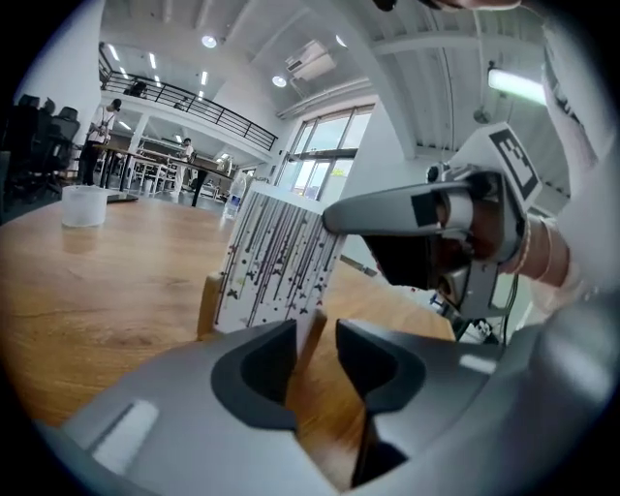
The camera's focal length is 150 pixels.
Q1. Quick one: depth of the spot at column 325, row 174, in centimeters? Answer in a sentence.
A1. In camera coordinates, the spot at column 325, row 174 has a depth of 377.9 cm.

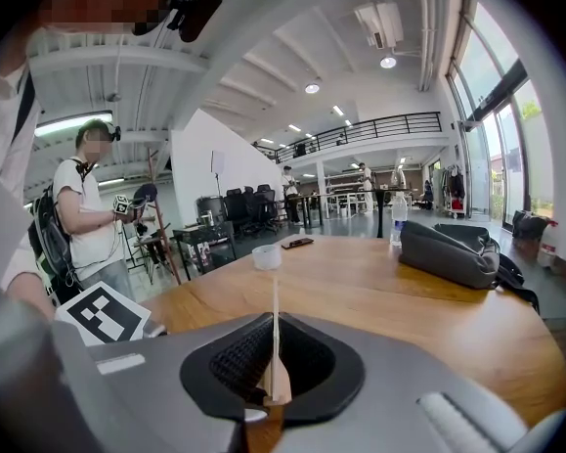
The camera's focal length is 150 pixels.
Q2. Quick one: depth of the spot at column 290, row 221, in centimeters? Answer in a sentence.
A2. In camera coordinates, the spot at column 290, row 221 has a depth of 430.8 cm.

